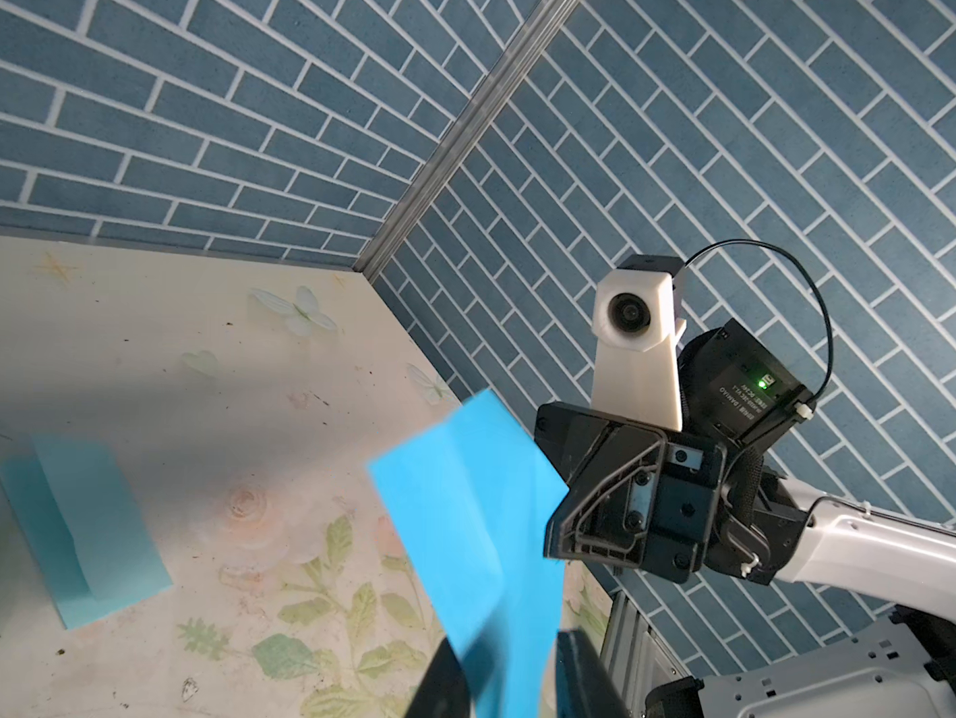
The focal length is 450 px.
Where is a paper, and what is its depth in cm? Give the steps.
Pixel: (64, 485)
Edges: (41, 435), (120, 608)
Span in the image = sqrt((120 - 41)^2 + (608 - 435)^2) = 190 px
Real span ≈ 13.2 cm
Depth = focal length * real span / span in the image = 450 * 13.2 / 190 = 31.3 cm
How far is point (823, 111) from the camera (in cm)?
57.7
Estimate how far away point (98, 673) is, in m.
0.271
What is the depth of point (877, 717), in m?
0.367
